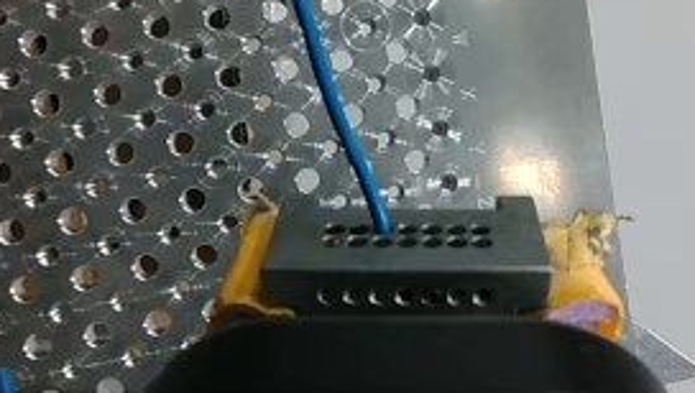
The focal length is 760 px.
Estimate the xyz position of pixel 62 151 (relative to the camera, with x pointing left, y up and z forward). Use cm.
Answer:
(9.7, 1.5, 27.0)

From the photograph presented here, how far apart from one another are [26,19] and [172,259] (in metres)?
0.093

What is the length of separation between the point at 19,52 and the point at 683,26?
24.5 centimetres

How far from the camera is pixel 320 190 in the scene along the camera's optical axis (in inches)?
10.90

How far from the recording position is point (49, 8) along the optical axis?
0.869 ft

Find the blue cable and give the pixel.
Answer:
[320, 59]

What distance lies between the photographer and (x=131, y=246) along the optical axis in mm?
273

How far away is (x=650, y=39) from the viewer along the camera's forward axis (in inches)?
11.63

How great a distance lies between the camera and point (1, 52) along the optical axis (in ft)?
0.867

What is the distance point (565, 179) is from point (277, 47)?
117 millimetres

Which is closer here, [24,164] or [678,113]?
[24,164]

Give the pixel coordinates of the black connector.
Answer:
[397, 256]

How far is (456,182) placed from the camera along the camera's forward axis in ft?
0.921

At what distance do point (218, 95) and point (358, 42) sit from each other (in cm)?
5.3

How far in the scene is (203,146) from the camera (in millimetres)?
272

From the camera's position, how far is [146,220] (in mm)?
273

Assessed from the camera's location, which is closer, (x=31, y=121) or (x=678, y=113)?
(x=31, y=121)

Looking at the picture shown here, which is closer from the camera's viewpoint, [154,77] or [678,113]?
[154,77]

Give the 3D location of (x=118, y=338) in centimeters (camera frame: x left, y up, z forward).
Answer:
(8.0, -5.0, 27.5)
